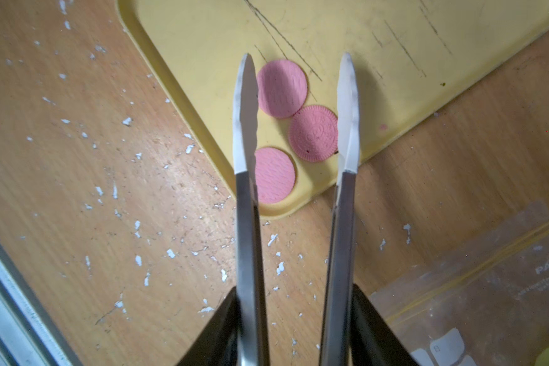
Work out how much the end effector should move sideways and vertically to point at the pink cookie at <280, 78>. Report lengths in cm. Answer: Approximately 0.9 centimetres to the left and 7.8 centimetres up.
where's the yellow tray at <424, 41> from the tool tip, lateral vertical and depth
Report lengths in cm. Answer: Estimate: 10.7 centimetres to the right, 10.3 centimetres up and 13.6 centimetres forward.
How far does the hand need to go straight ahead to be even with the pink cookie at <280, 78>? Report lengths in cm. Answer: Approx. 12.3 centimetres.
